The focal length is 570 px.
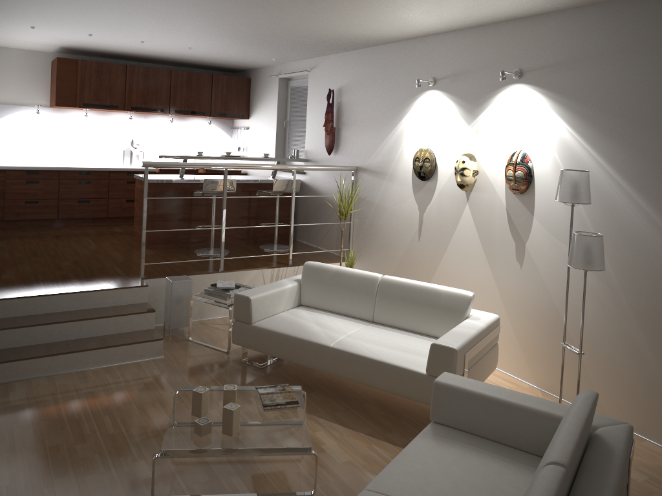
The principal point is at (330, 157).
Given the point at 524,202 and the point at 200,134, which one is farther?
the point at 200,134

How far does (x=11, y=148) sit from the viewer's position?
7618mm

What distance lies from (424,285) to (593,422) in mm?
1773

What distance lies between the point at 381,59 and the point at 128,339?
3.58 m

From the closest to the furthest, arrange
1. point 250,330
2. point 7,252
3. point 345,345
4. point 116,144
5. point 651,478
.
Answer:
point 651,478 < point 345,345 < point 250,330 < point 7,252 < point 116,144

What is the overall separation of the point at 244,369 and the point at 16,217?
4.44 m

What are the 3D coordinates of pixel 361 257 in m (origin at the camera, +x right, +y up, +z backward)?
(0.33, -1.09, -6.17)

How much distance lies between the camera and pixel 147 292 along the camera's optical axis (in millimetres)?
4863

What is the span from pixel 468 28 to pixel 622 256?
225cm

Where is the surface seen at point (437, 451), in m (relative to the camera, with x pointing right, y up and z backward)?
(0.48, -1.32, -2.54)

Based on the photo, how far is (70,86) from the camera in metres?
7.41

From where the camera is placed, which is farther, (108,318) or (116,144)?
(116,144)

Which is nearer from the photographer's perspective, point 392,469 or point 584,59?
point 392,469

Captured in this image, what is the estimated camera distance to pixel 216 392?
3.34 meters

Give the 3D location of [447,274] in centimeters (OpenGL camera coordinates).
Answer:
(104, -105, -504)

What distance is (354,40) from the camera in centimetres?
575

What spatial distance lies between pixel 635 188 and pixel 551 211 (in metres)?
0.65

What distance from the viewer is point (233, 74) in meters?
9.27

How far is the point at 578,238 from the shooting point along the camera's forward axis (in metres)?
3.24

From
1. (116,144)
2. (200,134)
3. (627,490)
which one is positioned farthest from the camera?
(200,134)

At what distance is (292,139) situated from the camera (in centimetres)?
786

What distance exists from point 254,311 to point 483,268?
1.91m

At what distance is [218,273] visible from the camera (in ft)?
17.9
